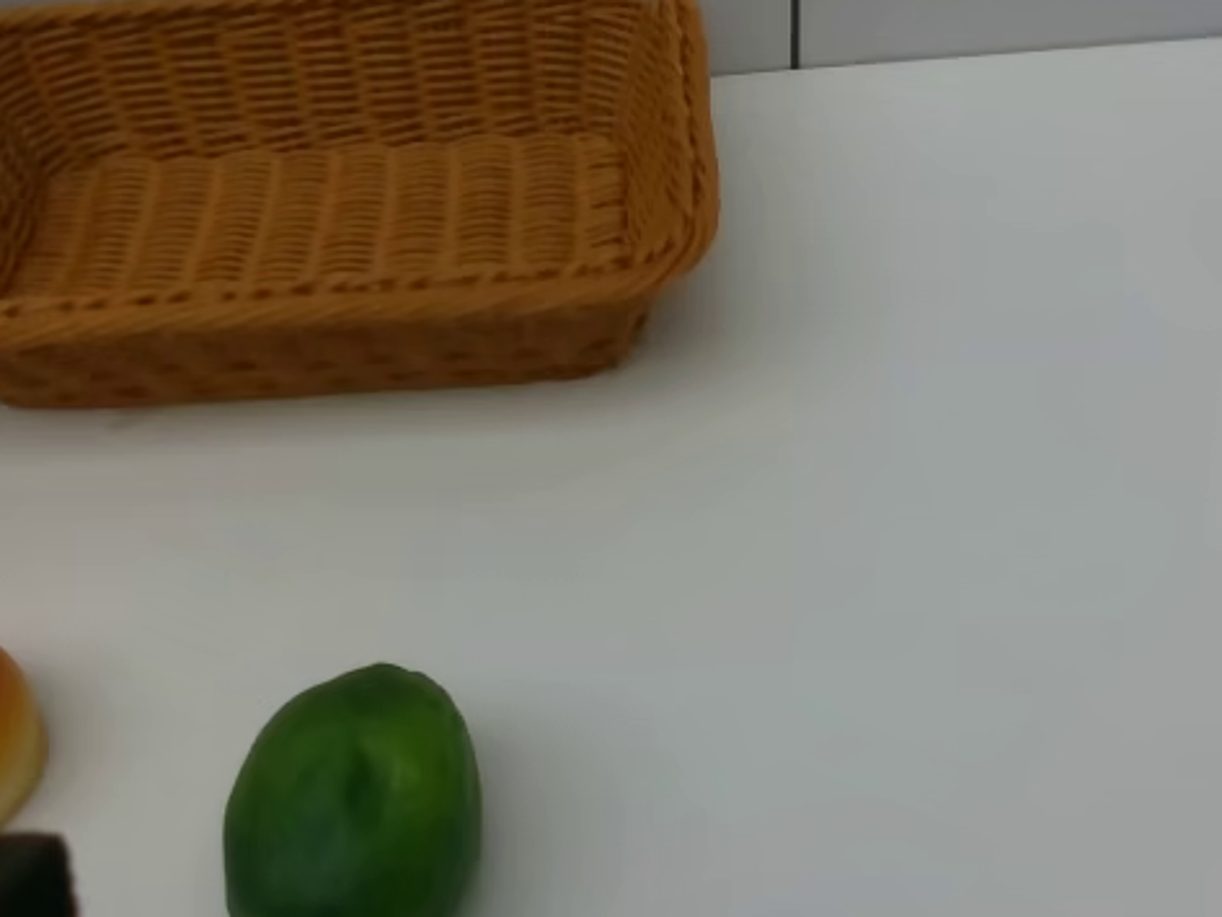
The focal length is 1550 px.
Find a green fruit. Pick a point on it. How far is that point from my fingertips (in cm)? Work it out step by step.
Where the fingertips would meet: at (685, 898), depth ≈ 12.0 cm
Green fruit: at (350, 827), depth ≈ 37.3 cm
Ahead = object depth − fingertip depth = 37.3 − 12.0 = 25.3 cm
Right of the fingertips ≈ -7.0 cm
Down from the fingertips ≈ 4.8 cm
Total distance = √(ahead² + right² + down²) = √(25.3² + (-7.0)² + 4.8²) = 26.7 cm
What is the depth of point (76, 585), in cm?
51.4
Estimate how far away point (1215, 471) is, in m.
0.500
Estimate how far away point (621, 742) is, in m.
0.450
